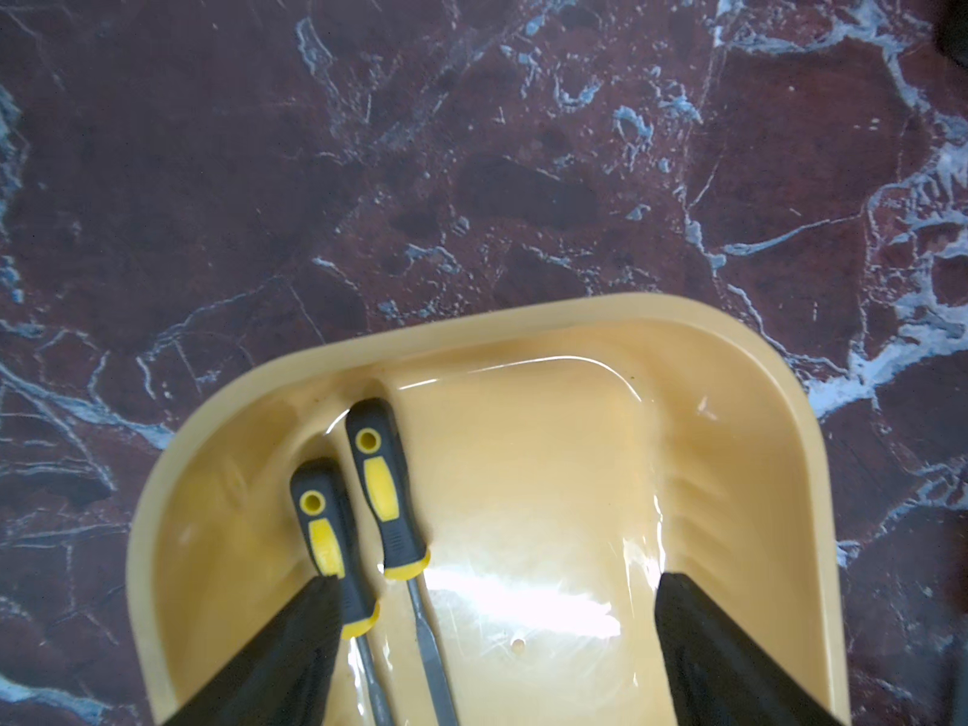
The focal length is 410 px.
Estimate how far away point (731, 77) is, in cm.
15.6
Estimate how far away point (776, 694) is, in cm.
6.1
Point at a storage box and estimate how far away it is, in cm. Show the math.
Pixel: (547, 315)
Opposite edges: (135, 517), (831, 506)
Apparent span = √((831 − 135)² + (517 − 506)²) = 696 px
True span ≈ 16.2 cm
Distance from the camera = focal length × true span / apparent span = 410 × 16.2 / 696 = 9.5 cm
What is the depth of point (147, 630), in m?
0.089
